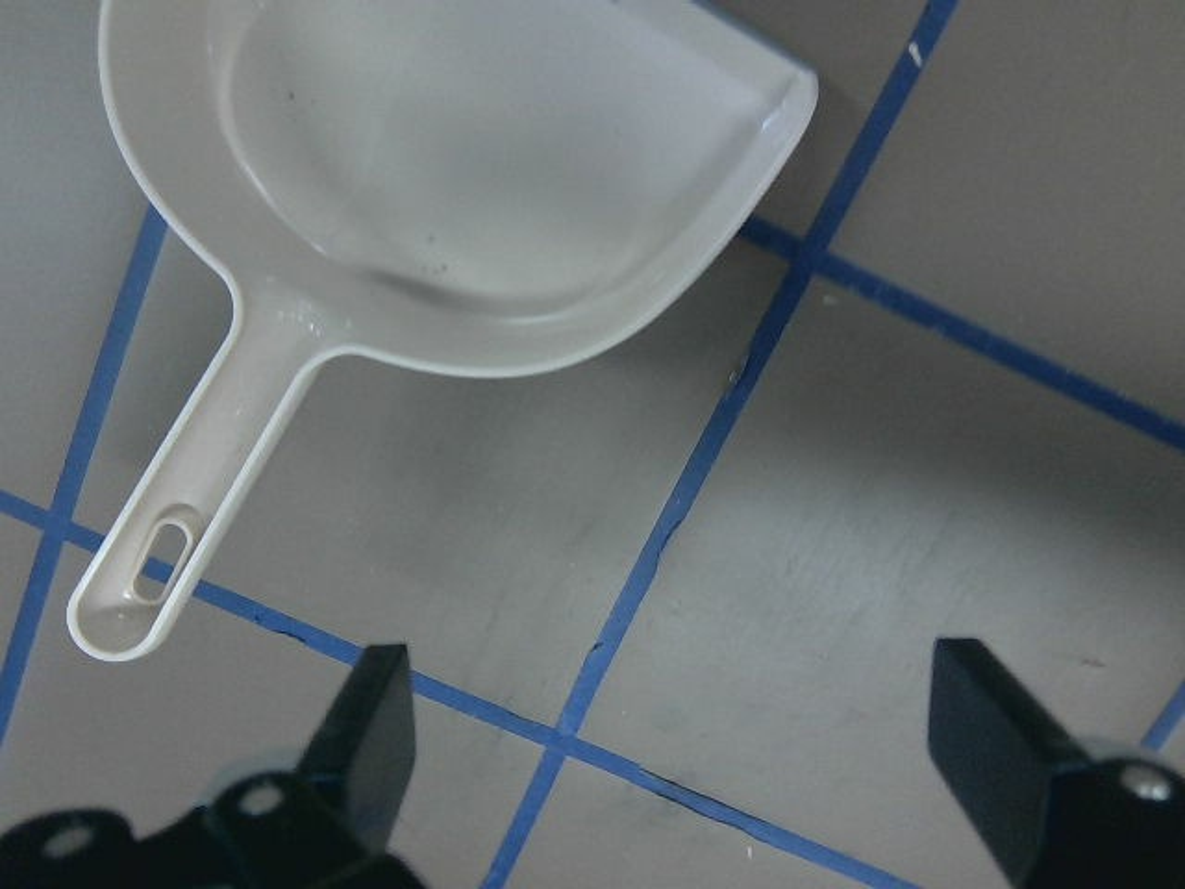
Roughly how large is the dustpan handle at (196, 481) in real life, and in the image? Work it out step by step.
Actual size ≈ 13.1 cm
Endpoints: (98, 658), (298, 299)
Size in pixels = √((298 − 98)² + (658 − 299)²) = 411 px
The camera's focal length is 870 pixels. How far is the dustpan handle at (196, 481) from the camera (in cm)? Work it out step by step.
Distance from the camera = focal length × actual size / size in pixels = 870 × 13.1 / 411 = 27.7 cm
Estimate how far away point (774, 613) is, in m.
0.373
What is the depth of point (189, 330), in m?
0.352
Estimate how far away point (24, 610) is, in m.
0.384
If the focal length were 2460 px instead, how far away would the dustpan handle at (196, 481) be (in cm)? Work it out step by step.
Distance from the camera = focal length × actual size / size in pixels = 2460 × 13.1 / 411 = 78.4 cm
